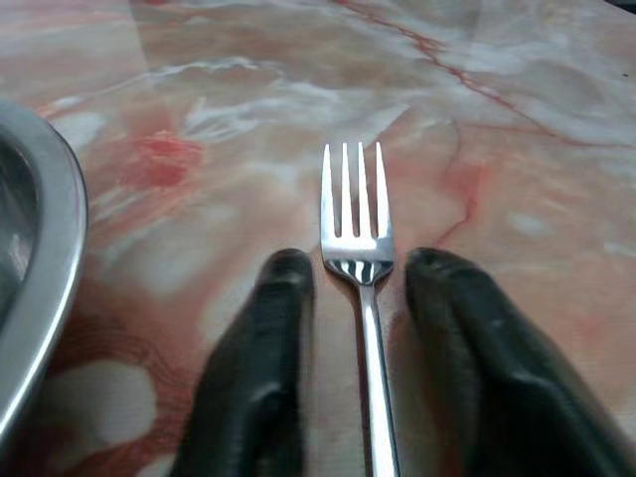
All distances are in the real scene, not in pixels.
### How far from the spot at pixel (137, 290) is the spot at pixel (582, 16)?
approx. 379 mm

### Could you work out the distance between the spot at pixel (407, 454) and the spot at pixel (164, 416)?
approx. 54 mm

### Can you tell if the spot at pixel (164, 416) is closer to the camera than the spot at pixel (582, 16)?
yes

### which is deeper the spot at pixel (152, 192) or the spot at pixel (499, 61)
the spot at pixel (499, 61)

### how far is the spot at pixel (417, 228) from the spot at pixel (152, 192) in real life
approx. 96 mm

### Camera distance of the spot at pixel (137, 290)?
approx. 115 mm

### What's the camera's distance to the spot at pixel (407, 454)?
approx. 85 mm

